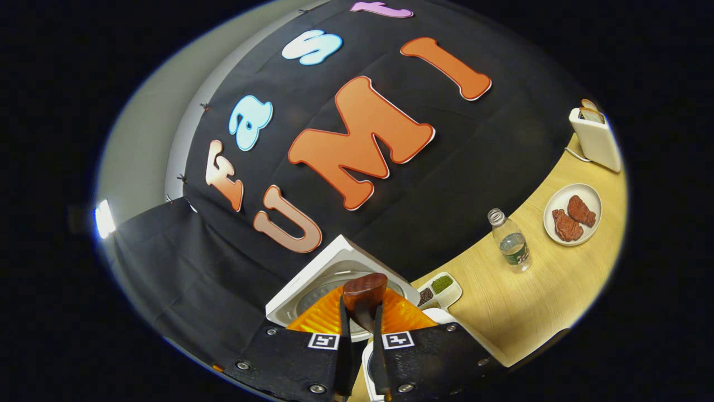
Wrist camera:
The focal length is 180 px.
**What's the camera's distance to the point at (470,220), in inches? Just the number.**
19.8

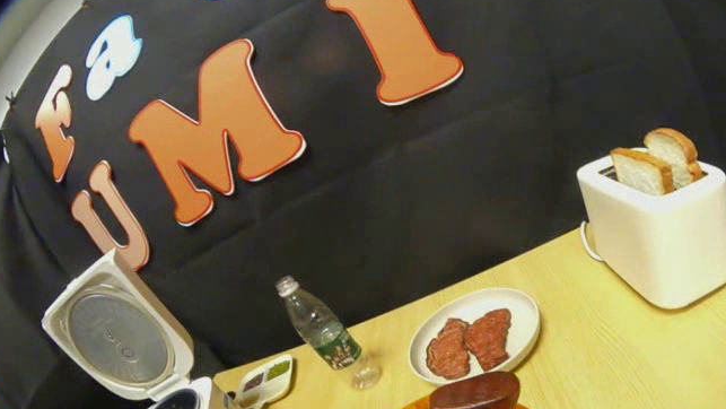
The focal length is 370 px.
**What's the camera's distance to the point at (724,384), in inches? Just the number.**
6.2

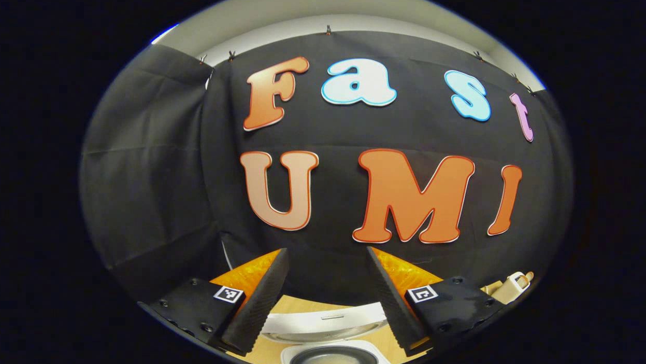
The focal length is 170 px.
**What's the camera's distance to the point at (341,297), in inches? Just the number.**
20.5

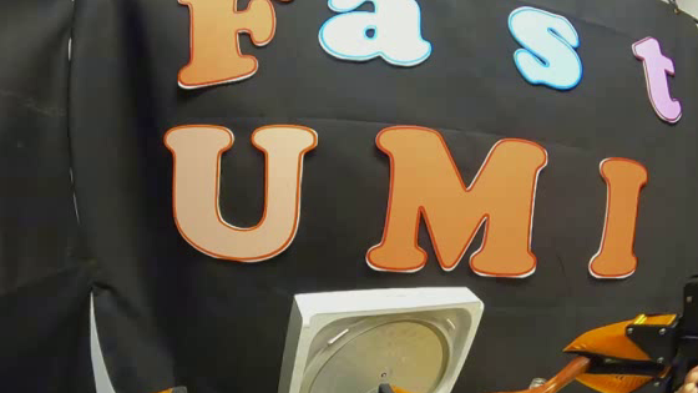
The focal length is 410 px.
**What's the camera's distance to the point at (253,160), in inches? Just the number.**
30.9

